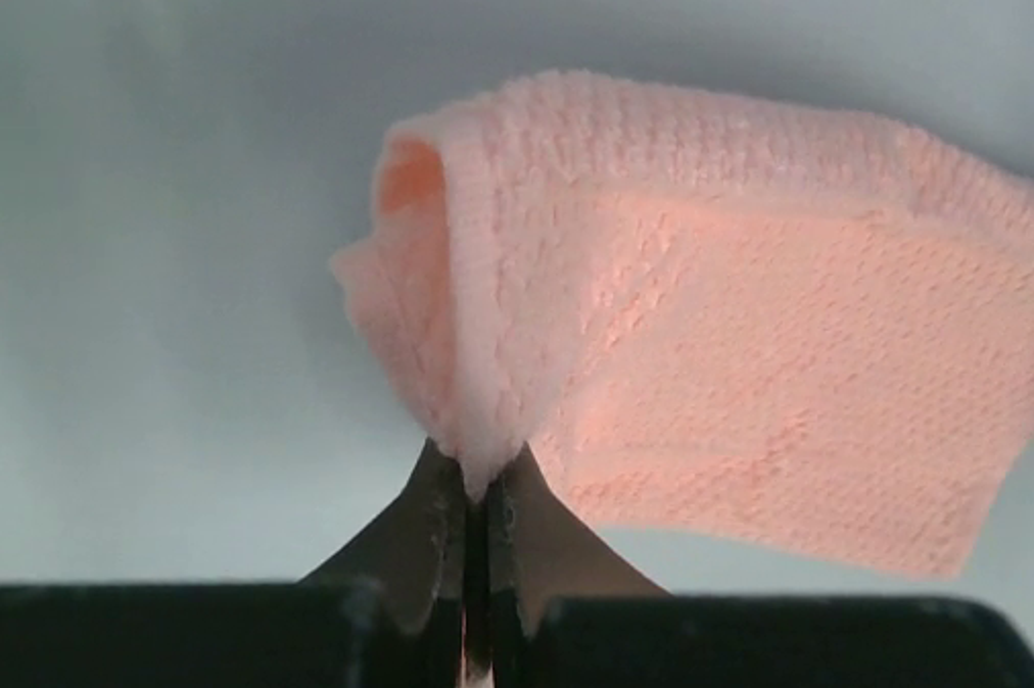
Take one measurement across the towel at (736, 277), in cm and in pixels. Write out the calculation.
Physical size: about 12.5 cm
Edges: (696, 530), (765, 103)
Size in the image = sqrt((765 - 696)^2 + (530 - 103)^2) = 433 px
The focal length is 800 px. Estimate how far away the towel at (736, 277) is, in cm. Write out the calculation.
Distance from the camera = focal length * physical size / size in the image = 800 * 12.5 / 433 = 23.1 cm
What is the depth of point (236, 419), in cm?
22.4
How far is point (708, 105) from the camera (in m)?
0.199
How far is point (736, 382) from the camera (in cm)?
22.5
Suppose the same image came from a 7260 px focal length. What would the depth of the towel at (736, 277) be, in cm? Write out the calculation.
Distance from the camera = focal length * physical size / size in the image = 7260 * 12.5 / 433 = 209.6 cm
